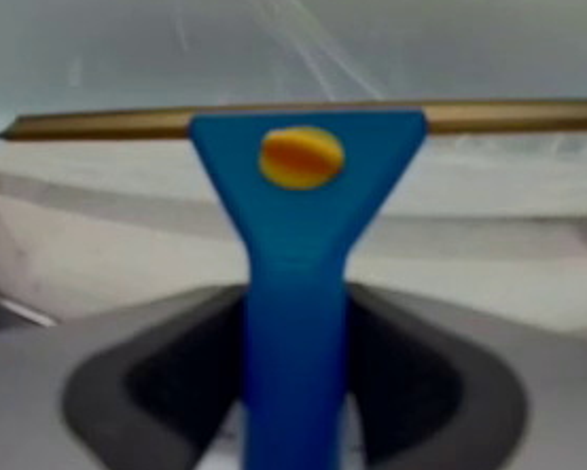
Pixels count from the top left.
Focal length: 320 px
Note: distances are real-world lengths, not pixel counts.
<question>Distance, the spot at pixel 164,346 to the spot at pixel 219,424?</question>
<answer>roughly 0.046 m</answer>
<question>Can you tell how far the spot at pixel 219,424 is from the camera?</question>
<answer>roughly 0.103 m</answer>
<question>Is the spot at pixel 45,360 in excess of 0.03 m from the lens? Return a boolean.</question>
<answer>true</answer>
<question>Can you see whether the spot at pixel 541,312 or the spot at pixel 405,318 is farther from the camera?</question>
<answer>the spot at pixel 541,312</answer>
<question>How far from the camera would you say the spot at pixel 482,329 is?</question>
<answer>roughly 0.076 m</answer>
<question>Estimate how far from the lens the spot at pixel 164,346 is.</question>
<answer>roughly 0.075 m</answer>
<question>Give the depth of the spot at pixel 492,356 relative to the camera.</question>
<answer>roughly 0.066 m</answer>
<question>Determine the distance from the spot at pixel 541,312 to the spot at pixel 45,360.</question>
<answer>roughly 0.667 m</answer>
